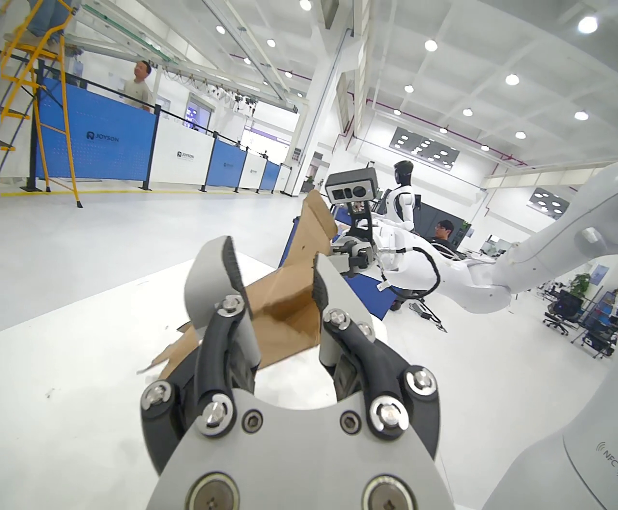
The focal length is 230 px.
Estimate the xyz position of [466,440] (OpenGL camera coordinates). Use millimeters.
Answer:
(982, -1058, -1274)

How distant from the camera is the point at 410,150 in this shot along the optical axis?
708.9 cm

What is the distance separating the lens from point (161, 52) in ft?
17.612

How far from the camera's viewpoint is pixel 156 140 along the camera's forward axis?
3.201 m

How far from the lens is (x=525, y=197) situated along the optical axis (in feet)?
20.299

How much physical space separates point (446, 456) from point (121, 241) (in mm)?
2657

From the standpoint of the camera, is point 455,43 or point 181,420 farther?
point 455,43

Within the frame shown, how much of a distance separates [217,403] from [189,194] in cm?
455.5

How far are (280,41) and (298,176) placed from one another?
3.372 m

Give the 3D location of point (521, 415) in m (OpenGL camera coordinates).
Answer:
(1.750, -1.219, -1.662)

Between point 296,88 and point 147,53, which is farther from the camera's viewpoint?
point 296,88

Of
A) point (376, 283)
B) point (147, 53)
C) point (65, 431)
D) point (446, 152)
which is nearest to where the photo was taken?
point (65, 431)

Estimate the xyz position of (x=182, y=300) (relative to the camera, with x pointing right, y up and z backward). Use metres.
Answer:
(-0.253, -0.082, -0.488)

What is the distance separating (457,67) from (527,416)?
6.559 m

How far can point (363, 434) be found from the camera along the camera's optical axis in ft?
0.190

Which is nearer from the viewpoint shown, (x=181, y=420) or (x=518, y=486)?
(x=181, y=420)

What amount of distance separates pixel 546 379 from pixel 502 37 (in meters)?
5.604

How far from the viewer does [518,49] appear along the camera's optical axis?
3.666 metres

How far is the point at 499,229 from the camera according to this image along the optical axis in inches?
257.57

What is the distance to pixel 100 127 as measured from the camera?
2.423 m

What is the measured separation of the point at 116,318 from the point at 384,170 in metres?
8.108

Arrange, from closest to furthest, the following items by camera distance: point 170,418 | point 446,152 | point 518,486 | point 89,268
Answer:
point 170,418
point 518,486
point 89,268
point 446,152

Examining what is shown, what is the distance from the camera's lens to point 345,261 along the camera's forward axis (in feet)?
0.949
